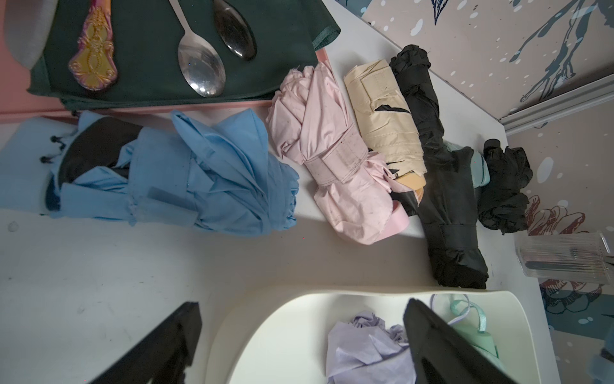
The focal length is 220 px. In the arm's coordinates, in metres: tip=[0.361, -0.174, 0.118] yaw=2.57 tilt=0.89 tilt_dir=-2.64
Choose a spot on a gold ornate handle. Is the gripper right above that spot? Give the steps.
Gold ornate handle: at (92, 68)
Where the gripper would land: (240, 284)
Error right in the image ~ -0.120 m
Error up in the image ~ 0.143 m
Image right, in the arm's axes = (cos(yaw), sin(yaw)) = (cos(2.57), sin(2.57)) = (-0.841, 0.541)
Image up, in the arm's axes = (-sin(yaw), cos(yaw)) = (-0.541, -0.841)
Move = error right * image right + error up * image up = -0.120 * (-0.841, 0.541) + 0.143 * (-0.541, -0.841) = (0.024, -0.185) m
New position = tip + move = (0.361, -0.174) + (0.024, -0.185) = (0.385, -0.359) m
Length of the move = sqrt(0.024**2 + (-0.185)**2) = 0.187 m
Lined up (within 0.02 m)? 0.187 >= 0.02, so no
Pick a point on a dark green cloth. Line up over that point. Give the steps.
Dark green cloth: at (295, 27)
Where the gripper would land: (240, 284)
Error right in the image ~ 0.037 m
Error up in the image ~ 0.260 m
Image right, in the arm's axes = (cos(yaw), sin(yaw)) = (cos(2.57), sin(2.57)) = (-0.841, 0.541)
Image up, in the arm's axes = (-sin(yaw), cos(yaw)) = (-0.541, -0.841)
Move = error right * image right + error up * image up = 0.037 * (-0.841, 0.541) + 0.260 * (-0.541, -0.841) = (-0.172, -0.199) m
New position = tip + move = (0.361, -0.174) + (-0.172, -0.199) = (0.189, -0.373) m
Length of the move = sqrt((-0.172)**2 + (-0.199)**2) = 0.263 m
Lined up to begin with (within 0.02 m)? 0.263 >= 0.02, so no
